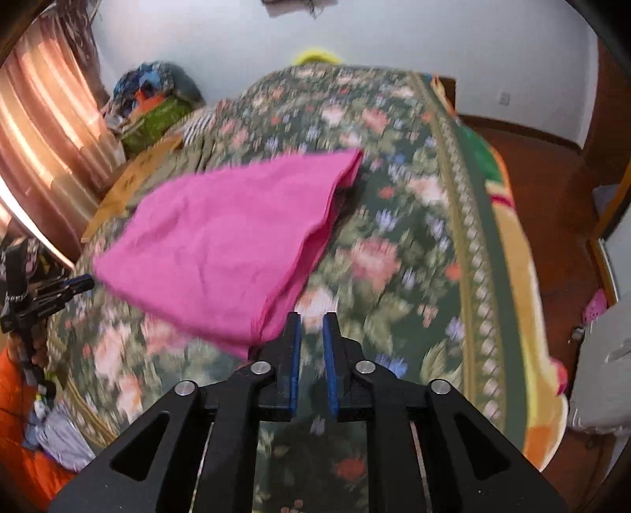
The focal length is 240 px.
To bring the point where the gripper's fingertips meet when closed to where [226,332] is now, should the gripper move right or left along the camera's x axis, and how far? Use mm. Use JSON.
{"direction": "left", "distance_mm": 55}

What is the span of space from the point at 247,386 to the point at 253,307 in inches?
3.77

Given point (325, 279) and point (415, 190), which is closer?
point (325, 279)

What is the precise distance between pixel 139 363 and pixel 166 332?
35 mm

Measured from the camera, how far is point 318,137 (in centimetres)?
34.2

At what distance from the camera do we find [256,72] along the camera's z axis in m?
1.231

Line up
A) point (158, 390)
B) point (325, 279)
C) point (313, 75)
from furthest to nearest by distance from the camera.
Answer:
point (313, 75) → point (325, 279) → point (158, 390)

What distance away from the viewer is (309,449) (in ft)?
0.368

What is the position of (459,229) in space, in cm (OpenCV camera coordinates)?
(16.8, -3.7, 23.3)

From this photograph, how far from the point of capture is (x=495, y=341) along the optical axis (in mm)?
155

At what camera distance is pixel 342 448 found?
11.3 centimetres

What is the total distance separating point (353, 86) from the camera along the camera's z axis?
42.7 centimetres

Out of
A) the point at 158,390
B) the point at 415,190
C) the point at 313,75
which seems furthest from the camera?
the point at 313,75

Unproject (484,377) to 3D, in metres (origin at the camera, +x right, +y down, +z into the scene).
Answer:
(0.139, 0.092, 0.139)

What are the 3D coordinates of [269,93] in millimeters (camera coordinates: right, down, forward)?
(-112, -488, 579)

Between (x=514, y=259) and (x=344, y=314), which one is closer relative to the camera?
(x=344, y=314)

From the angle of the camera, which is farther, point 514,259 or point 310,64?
point 310,64

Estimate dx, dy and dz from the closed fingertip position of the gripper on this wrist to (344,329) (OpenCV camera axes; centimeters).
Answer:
(2.5, 1.2, 4.1)

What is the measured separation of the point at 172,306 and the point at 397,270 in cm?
18.7

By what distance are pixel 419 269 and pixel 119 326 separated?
0.918 ft

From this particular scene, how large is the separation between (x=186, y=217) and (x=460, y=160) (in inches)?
14.52

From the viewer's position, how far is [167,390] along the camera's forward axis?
0.124m

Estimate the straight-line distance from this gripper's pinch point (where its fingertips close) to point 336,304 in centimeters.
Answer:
5.0

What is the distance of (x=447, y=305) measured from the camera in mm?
188

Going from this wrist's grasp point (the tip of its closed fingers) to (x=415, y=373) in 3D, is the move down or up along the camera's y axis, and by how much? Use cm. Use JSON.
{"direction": "down", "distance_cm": 4.7}

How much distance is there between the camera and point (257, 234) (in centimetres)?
21.0

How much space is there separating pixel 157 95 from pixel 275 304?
188.2cm
